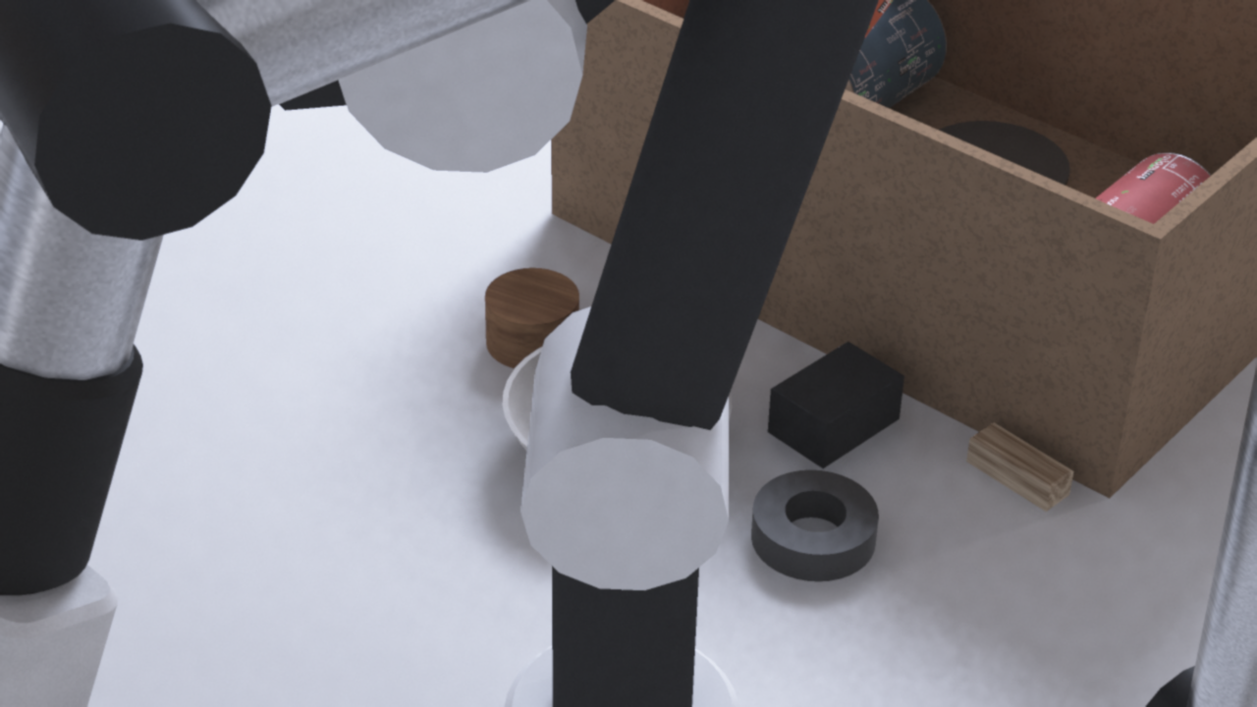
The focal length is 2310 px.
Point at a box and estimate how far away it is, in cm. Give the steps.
Position in the image: (835, 404)
Endpoints: (780, 439), (891, 367)
Size in the image = √((891 − 780)² + (439 − 367)²) = 132 px
Real size ≈ 7.3 cm
Depth = focal length × real size ÷ size in the image = 2310 × 7.3 ÷ 132 = 127.8 cm
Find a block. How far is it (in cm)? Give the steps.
Position in the image: (1019, 466)
Endpoints: (972, 437), (1066, 496)
Size in the image = √((1066 − 972)² + (496 − 437)²) = 111 px
Real size ≈ 5.9 cm
Depth = focal length × real size ÷ size in the image = 2310 × 5.9 ÷ 111 = 122.8 cm
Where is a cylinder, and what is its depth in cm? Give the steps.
Position in the image: (525, 311)
Endpoints: (486, 343), (559, 273)
Size in the image = √((559 − 486)² + (343 − 273)²) = 101 px
Real size ≈ 5.9 cm
Depth = focal length × real size ÷ size in the image = 2310 × 5.9 ÷ 101 = 134.9 cm
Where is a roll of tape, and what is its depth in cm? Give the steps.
Position in the image: (810, 547)
Endpoints: (752, 520), (876, 530)
Size in the image = √((876 − 752)² + (530 − 520)²) = 124 px
Real size ≈ 6.3 cm
Depth = focal length × real size ÷ size in the image = 2310 × 6.3 ÷ 124 = 117.4 cm
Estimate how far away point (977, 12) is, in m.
1.513
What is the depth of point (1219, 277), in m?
1.221
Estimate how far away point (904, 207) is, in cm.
123.1
